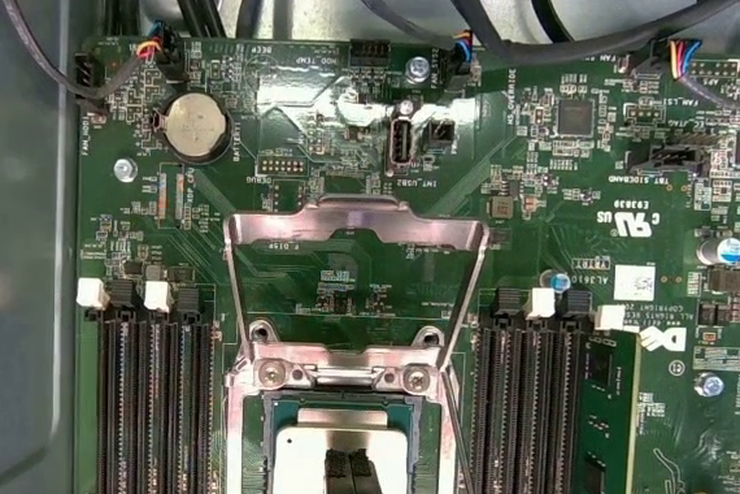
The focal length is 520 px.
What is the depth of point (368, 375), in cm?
16.5
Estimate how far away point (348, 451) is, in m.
0.16
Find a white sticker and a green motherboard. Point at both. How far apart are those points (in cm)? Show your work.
White sticker: at (638, 281), depth ≈ 16.9 cm
Green motherboard: at (534, 174), depth ≈ 16.8 cm
Offset in the image plane ≈ 4.9 cm
Depth offset = 16.9 − 16.8 = 0.1 cm
Straight-line distance = √(offset in the image plane² + depth offset²) = √(4.9² + 0.1²) = 4.9 cm
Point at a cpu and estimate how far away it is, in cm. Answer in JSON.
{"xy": [299, 463], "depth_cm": 16.2}
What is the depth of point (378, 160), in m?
0.17
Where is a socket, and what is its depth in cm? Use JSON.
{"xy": [271, 442], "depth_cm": 16.7}
